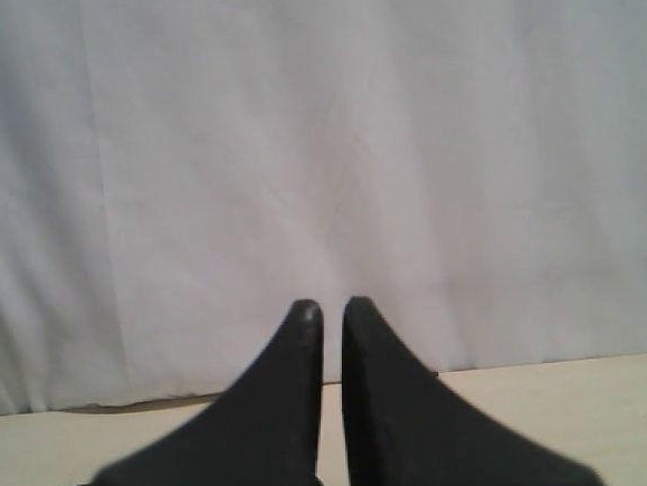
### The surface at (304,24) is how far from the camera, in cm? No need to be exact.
64 cm

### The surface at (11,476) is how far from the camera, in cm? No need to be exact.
66 cm

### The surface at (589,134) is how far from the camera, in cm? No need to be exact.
65 cm

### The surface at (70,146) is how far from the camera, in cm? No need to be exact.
71 cm

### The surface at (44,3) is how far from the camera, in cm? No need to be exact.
67 cm

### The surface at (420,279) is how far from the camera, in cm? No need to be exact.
70 cm

